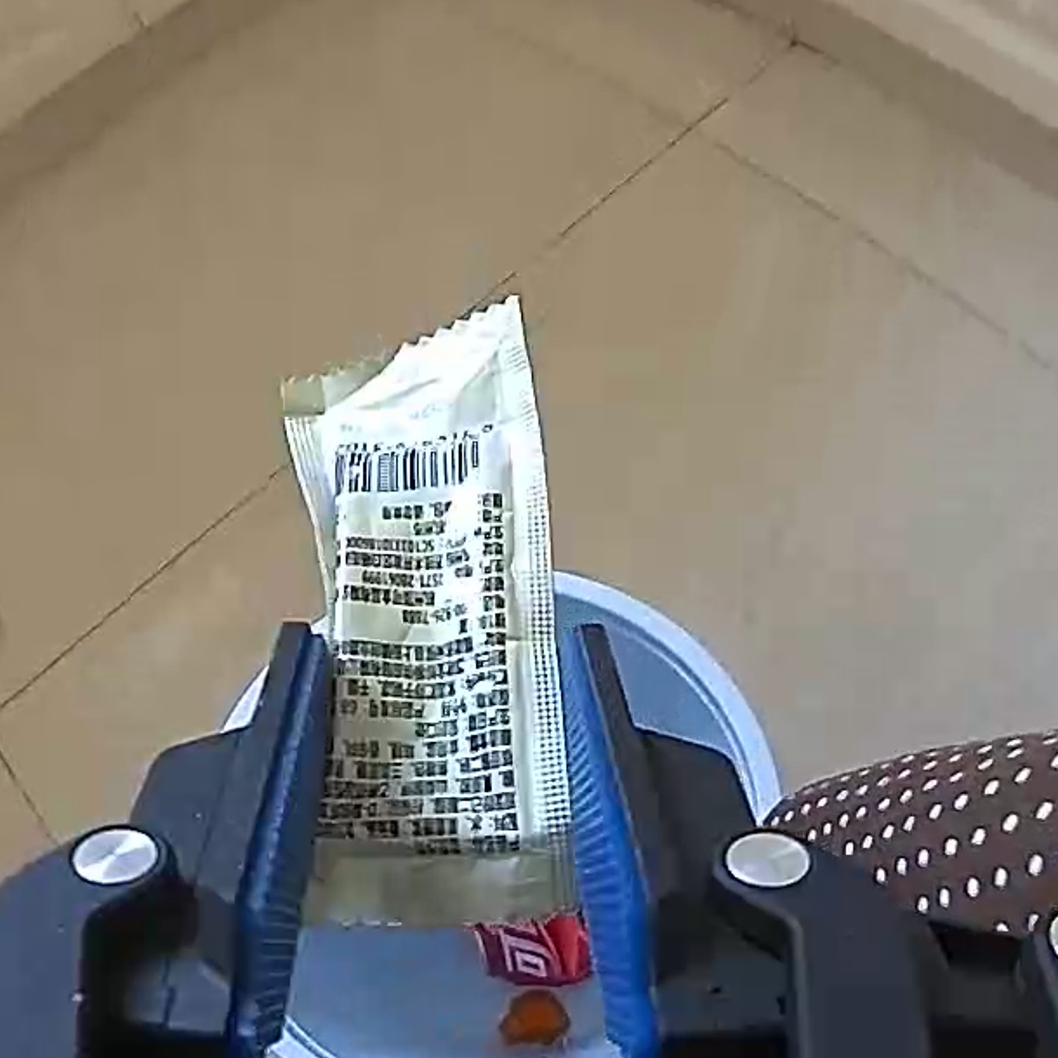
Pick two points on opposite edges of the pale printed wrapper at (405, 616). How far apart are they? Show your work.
Physical span ≈ 2.7 cm
Opposite edges: (322, 623), (553, 606)
Span in the image = √((553 - 322)² + (623 - 606)²) = 232 px
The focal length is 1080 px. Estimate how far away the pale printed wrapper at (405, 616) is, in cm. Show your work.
Distance = focal length × physical span / span in the image = 1080 × 2.7 / 232 = 12.6 cm
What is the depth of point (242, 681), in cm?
71.8
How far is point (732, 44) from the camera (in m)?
0.977
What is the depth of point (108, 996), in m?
0.064
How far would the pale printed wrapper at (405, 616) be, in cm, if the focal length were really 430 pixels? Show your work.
Distance = focal length × physical span / span in the image = 430 × 2.7 / 232 = 5.0 cm
